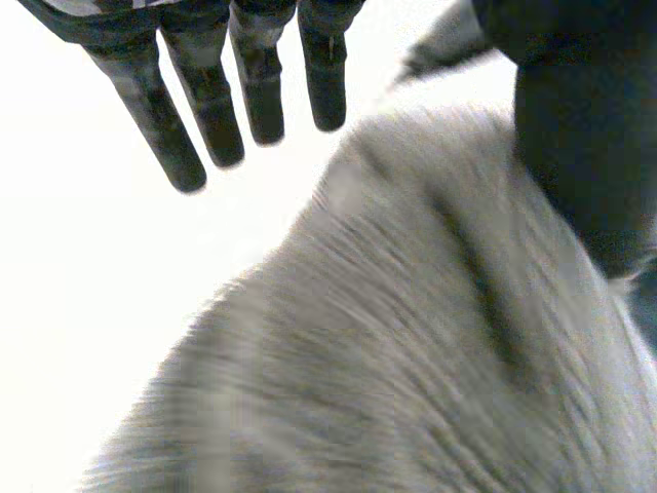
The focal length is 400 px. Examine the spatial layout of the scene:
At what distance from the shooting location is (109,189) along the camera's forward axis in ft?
2.072

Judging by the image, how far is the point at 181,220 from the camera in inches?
27.88

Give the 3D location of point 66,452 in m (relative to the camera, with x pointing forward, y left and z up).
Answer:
(0.415, 0.273, -0.210)

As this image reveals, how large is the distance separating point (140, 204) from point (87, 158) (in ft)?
0.330

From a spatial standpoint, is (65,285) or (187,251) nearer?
(65,285)

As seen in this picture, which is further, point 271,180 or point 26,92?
point 271,180

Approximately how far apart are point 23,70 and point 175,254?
0.337m

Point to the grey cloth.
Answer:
[412, 339]

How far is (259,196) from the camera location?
83.4cm

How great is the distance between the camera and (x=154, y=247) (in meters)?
0.670

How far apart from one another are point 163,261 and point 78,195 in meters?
0.160

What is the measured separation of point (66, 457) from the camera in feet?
1.322

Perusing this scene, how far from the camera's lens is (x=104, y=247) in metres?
0.615

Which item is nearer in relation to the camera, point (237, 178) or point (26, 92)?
point (26, 92)

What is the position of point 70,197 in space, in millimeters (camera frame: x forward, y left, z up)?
(591, 383, 77)

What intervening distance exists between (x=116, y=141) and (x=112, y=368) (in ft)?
1.173

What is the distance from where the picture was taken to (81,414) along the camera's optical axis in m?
0.494

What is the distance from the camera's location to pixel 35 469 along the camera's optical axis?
41.3 cm
